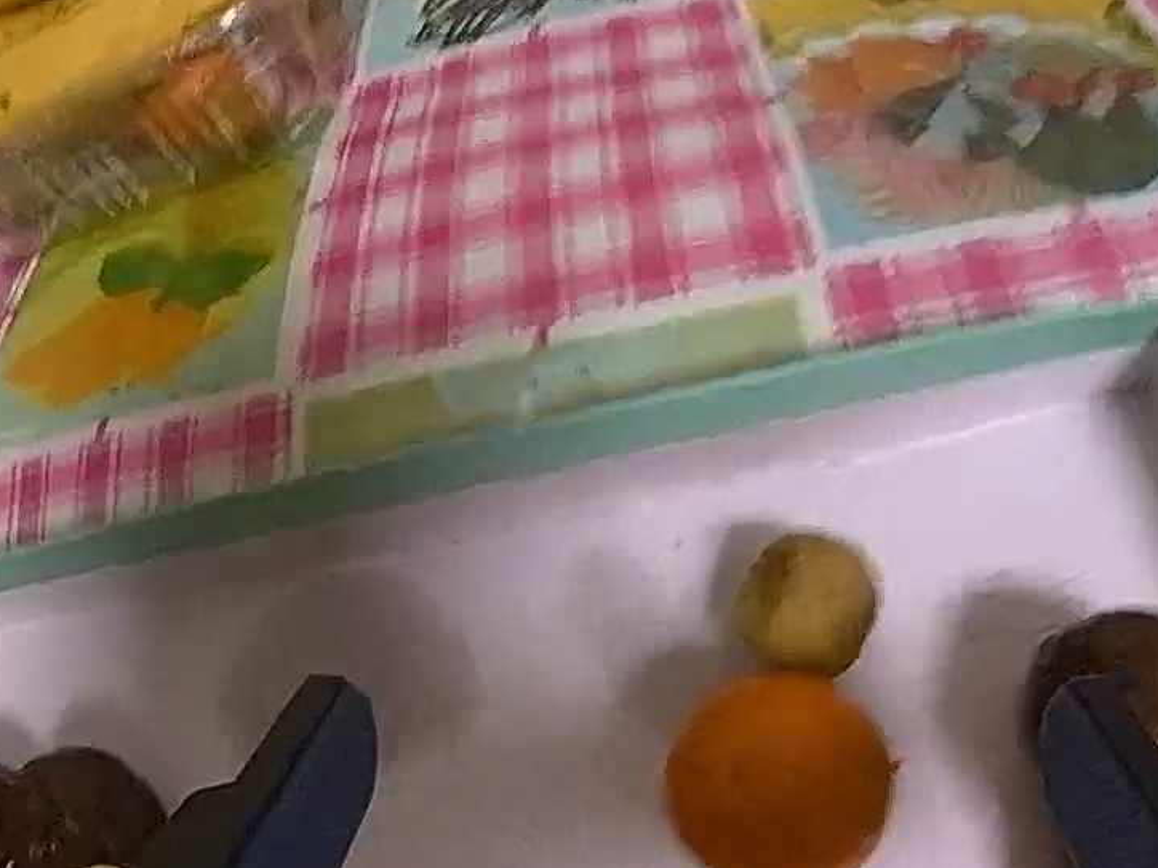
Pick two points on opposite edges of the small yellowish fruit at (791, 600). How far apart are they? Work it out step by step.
Real size ≈ 2.4 cm
Opposite edges: (736, 592), (879, 613)
Size in pixels = √((879 − 736)² + (613 − 592)²) = 145 px
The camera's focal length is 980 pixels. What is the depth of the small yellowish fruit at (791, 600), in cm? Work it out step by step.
Depth = focal length × real size / size in pixels = 980 × 2.4 / 145 = 16.2 cm
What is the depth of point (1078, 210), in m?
0.206
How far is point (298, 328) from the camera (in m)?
0.227
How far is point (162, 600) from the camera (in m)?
0.196
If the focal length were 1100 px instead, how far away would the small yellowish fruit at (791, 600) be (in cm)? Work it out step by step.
Depth = focal length × real size / size in pixels = 1100 × 2.4 / 145 = 18.2 cm
